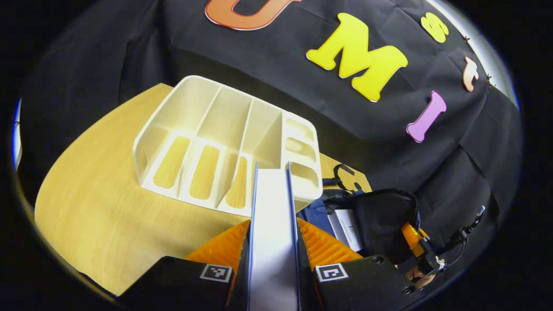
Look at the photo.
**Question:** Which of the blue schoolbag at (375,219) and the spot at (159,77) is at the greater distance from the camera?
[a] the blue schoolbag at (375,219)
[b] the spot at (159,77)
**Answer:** b

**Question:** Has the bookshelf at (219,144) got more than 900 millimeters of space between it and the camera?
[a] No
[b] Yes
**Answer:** a

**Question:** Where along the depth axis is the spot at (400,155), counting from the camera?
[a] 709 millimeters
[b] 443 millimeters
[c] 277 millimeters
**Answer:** a

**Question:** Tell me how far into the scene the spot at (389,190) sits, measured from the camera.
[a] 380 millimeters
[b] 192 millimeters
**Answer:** a

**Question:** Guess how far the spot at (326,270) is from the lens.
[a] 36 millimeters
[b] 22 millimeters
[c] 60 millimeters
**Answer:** c

